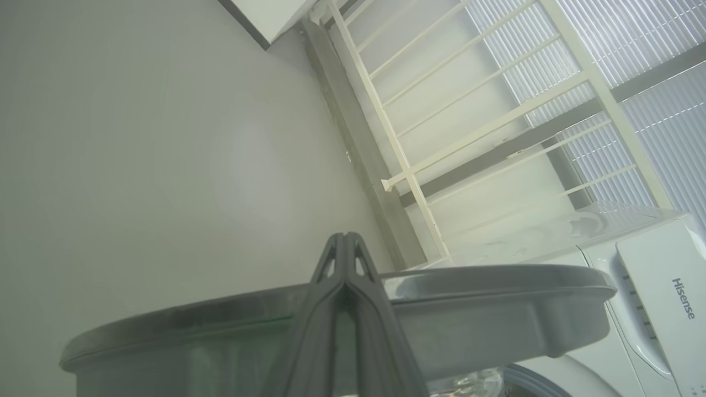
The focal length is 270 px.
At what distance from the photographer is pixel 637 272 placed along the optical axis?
309 mm

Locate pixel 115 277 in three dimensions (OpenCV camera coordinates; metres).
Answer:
(-0.446, 0.159, 0.482)

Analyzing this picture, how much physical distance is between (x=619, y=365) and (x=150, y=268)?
30.42 inches

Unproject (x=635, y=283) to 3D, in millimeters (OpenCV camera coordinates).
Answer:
(333, 110, 309)

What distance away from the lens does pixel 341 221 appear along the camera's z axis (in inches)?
40.68

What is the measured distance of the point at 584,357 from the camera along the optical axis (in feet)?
1.10

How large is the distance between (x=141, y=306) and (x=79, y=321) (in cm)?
9.1

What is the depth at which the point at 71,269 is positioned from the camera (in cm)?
44.0

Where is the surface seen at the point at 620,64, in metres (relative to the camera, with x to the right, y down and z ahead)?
(0.966, -0.469, 0.943)

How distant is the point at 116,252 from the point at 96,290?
0.240ft

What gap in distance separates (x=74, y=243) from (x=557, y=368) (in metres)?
0.80

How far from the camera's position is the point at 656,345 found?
0.976 ft

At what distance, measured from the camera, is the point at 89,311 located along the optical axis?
43.3cm

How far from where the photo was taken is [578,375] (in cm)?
34.2

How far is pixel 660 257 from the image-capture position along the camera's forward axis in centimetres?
29.9

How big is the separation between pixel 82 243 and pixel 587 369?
0.82 meters

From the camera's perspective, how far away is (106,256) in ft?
1.59
